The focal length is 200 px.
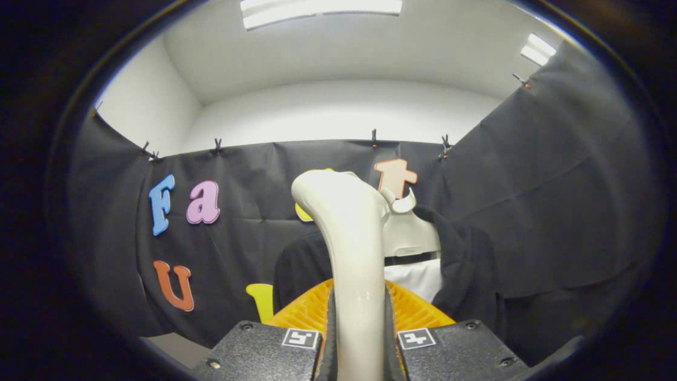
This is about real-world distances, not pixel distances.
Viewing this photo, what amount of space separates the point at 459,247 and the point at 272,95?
227.8 cm

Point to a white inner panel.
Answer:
(416,279)

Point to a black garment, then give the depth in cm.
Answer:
(464, 265), 25.1 cm

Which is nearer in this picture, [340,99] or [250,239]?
[250,239]

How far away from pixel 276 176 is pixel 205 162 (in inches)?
18.54

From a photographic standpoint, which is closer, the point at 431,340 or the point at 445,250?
the point at 431,340

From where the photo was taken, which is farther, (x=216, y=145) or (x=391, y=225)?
(x=216, y=145)

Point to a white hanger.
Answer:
(408, 231)

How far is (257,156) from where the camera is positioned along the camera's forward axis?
2.902 feet

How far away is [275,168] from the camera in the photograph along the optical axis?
86.5 centimetres

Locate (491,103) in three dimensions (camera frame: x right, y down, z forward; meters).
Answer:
(2.175, -1.557, 1.916)

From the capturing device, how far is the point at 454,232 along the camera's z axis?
0.980 feet

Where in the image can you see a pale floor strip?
[176, 346]

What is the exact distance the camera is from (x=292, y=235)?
753mm

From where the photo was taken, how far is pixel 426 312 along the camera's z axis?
7.2 centimetres

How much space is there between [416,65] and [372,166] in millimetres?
1972

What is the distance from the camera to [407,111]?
180.1cm

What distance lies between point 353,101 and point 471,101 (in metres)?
1.678

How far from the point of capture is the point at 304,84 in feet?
6.374

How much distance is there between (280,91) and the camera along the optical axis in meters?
1.879

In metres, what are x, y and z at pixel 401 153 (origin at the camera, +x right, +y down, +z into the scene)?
(0.318, -0.224, 0.955)

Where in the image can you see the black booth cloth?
[546, 192]

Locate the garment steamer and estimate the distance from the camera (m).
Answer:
(349,240), 0.114 m
